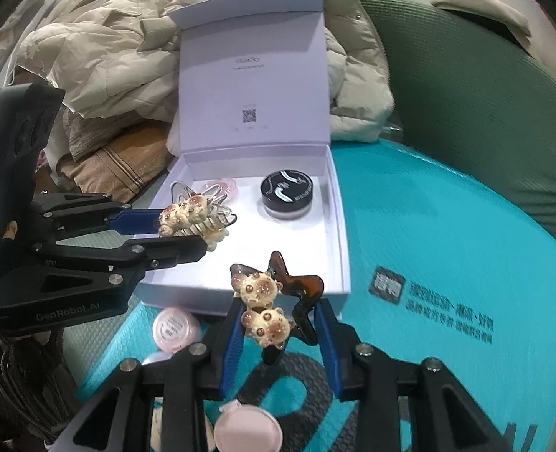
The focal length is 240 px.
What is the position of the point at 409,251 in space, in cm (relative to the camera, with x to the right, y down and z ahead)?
(16.2, 3.0, 25.9)

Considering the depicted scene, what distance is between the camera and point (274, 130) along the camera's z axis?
0.311m

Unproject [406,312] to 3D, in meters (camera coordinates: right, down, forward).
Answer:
(0.138, 0.090, 0.212)

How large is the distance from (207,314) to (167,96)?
0.347m

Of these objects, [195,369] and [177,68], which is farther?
[177,68]

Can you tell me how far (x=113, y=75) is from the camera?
24.1 centimetres

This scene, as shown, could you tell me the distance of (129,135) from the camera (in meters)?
0.365

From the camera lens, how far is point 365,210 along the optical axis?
30.6 centimetres

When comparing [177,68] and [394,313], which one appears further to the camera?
[177,68]

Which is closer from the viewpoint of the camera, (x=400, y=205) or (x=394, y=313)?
(x=394, y=313)

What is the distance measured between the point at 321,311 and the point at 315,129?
0.879 feet

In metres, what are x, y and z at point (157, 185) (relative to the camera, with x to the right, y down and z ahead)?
(-0.217, -0.076, 0.386)

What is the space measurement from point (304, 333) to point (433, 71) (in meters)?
0.478

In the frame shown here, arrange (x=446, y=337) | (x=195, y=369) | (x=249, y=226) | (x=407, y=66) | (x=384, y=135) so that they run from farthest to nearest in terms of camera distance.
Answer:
(x=384, y=135) → (x=407, y=66) → (x=249, y=226) → (x=446, y=337) → (x=195, y=369)

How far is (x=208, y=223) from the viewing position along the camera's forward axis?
128 mm

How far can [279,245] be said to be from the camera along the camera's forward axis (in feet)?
0.901

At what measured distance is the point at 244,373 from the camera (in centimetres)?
18.8

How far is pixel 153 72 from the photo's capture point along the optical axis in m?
0.280

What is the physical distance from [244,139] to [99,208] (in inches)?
9.18

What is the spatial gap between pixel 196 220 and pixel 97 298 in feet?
0.222

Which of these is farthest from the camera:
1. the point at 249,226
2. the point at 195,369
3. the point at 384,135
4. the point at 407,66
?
the point at 384,135

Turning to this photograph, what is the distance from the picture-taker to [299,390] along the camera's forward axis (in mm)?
175

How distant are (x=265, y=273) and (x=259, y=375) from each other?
134 millimetres
